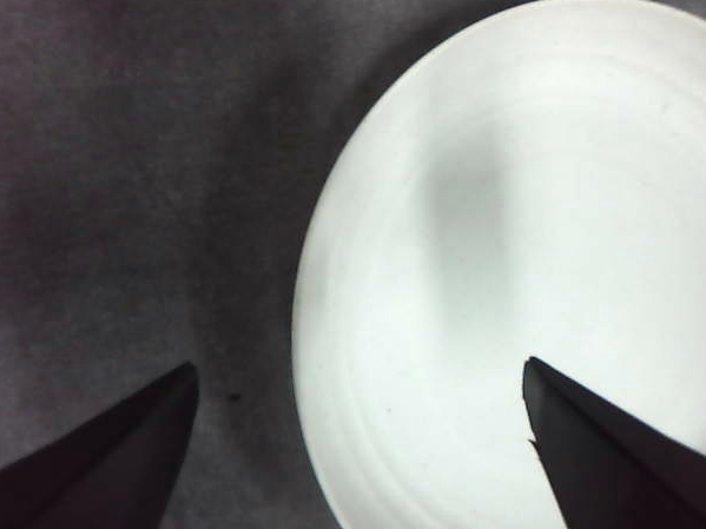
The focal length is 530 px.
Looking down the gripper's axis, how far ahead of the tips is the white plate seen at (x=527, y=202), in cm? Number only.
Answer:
7.5
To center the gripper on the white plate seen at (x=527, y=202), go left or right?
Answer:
right
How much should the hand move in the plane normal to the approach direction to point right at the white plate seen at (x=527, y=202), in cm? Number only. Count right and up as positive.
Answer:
(5.6, 2.0)
